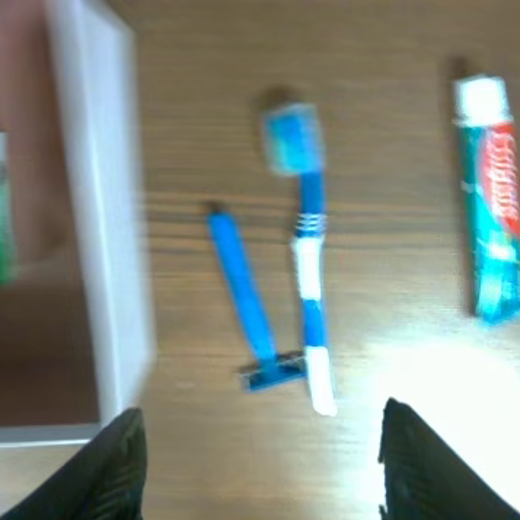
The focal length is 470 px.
**Question:** As seen from the camera, a string stretched from the red-and-green toothpaste tube to the gripper would run in which direction, left or right?
**Answer:** Left.

**Question:** Suppose the red-and-green toothpaste tube gets bumped rightward in the photo. Does that move it toward the centre?
**Answer:** No.

